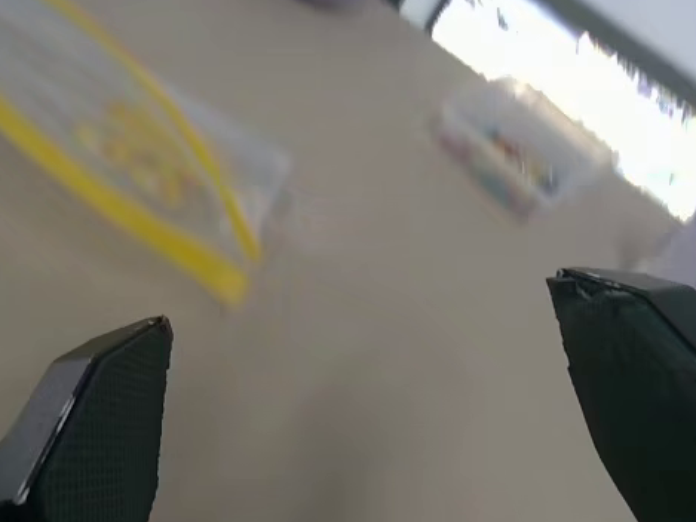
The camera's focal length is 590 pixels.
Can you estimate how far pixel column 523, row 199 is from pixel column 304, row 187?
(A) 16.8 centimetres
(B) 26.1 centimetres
A
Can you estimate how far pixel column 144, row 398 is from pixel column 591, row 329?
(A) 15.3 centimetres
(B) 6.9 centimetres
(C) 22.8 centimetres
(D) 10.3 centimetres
B
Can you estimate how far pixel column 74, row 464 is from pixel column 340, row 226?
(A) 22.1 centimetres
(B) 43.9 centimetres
A
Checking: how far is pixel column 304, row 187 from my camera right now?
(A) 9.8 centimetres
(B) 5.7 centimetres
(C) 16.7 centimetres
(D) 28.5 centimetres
D
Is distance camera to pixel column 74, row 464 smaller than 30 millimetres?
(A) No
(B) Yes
A
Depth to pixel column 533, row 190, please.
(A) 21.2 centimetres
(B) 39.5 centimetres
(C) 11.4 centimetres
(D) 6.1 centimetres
B
